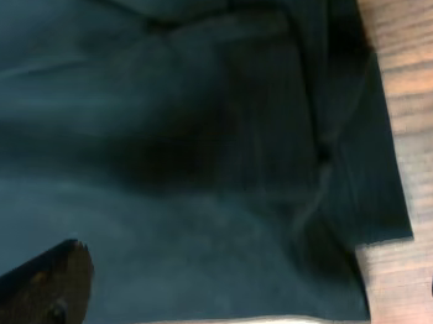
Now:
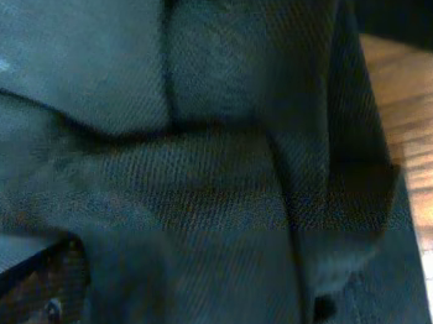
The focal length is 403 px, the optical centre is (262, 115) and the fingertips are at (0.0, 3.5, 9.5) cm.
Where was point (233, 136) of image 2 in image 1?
[267, 10]
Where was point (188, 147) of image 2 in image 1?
[238, 15]
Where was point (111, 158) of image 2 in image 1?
[190, 27]
